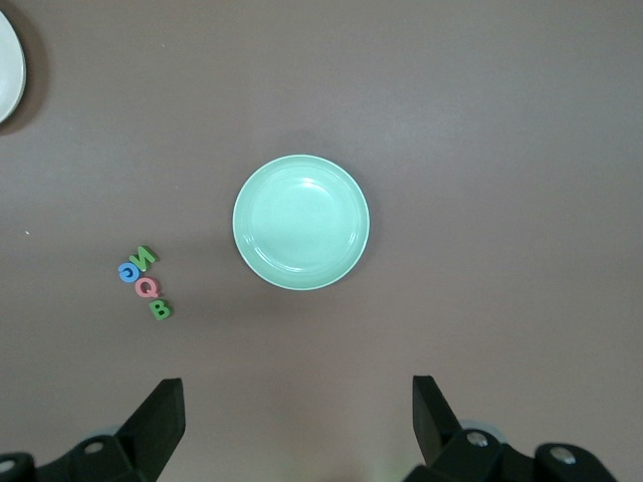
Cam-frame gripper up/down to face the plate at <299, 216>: up
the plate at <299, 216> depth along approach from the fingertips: 16.9 in
